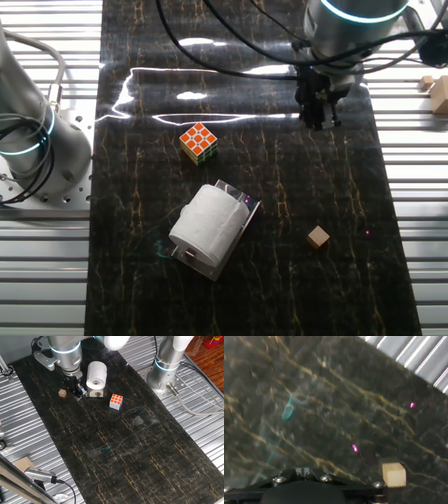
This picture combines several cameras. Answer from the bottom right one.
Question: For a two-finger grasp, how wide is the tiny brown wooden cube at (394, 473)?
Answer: 36 mm

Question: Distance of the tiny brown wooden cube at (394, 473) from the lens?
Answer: 386 mm

